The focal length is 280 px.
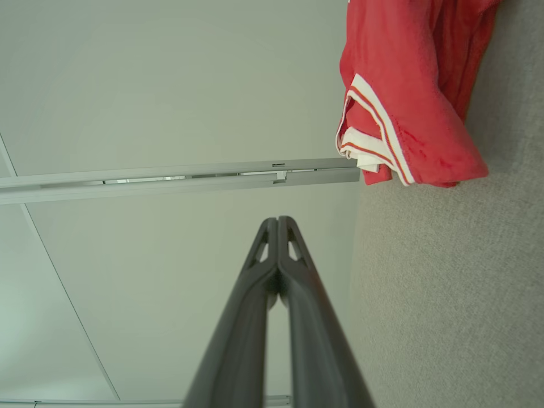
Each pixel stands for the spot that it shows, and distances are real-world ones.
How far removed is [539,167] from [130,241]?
0.58m

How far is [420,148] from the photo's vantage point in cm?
15.0

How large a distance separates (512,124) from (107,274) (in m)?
0.65

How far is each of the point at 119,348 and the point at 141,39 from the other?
2.167 feet

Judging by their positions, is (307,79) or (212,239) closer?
(307,79)

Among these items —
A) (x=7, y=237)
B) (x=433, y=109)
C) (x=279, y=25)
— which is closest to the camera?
(x=433, y=109)

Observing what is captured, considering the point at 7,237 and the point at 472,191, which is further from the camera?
the point at 7,237

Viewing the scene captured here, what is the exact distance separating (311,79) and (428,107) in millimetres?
335

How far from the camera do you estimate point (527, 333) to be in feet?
0.44

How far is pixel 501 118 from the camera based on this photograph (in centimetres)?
13.7

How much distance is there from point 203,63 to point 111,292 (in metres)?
0.49

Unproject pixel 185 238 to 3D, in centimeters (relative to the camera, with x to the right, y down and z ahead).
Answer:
(-16.9, 6.6, 53.9)

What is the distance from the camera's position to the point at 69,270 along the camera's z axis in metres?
0.56

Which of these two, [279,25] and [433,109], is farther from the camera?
[279,25]

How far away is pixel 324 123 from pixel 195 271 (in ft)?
1.25

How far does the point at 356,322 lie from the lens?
0.41 metres

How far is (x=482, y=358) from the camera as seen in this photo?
0.539 ft

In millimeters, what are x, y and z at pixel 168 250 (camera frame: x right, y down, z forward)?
(-205, 92, 547)

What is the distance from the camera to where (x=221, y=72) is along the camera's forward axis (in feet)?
1.40

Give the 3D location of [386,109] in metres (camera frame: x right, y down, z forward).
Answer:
(0.066, -0.054, 0.161)

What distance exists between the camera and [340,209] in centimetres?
53.7

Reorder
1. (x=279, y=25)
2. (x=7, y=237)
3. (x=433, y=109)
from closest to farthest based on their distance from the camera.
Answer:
(x=433, y=109) → (x=279, y=25) → (x=7, y=237)

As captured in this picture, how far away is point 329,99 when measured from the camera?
451 mm
